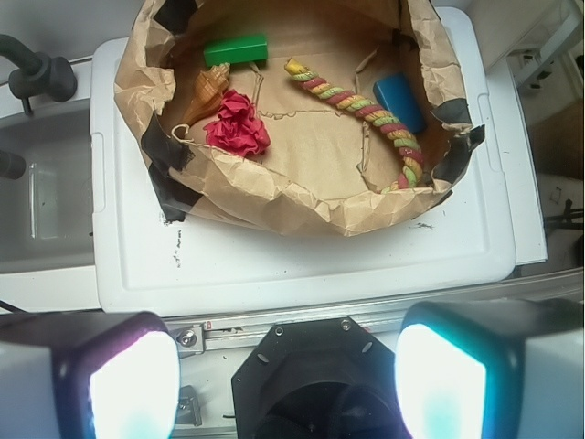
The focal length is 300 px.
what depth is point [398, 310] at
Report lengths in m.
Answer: 0.277 m
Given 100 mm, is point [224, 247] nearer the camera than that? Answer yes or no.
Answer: no
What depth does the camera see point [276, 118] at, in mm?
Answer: 303 mm
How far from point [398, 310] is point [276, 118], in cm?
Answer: 22.0 cm
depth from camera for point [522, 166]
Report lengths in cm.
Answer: 28.7 cm
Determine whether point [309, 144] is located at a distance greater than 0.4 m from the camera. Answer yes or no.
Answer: no
